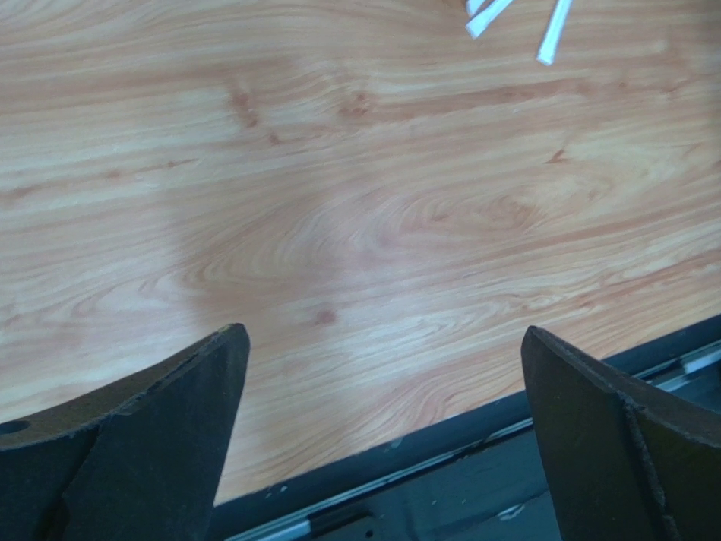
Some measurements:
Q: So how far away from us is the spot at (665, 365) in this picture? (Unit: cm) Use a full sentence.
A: The depth of the spot at (665, 365) is 50.5 centimetres.
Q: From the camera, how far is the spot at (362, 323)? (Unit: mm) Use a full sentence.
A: Relative to the camera, the spot at (362, 323) sits at a depth of 403 millimetres.
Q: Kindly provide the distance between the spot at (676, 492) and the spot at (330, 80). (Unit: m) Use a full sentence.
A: The direct distance between the spot at (676, 492) and the spot at (330, 80) works out to 0.378 metres.
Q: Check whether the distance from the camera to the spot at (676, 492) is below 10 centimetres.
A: yes
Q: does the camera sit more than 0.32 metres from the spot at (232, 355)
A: no
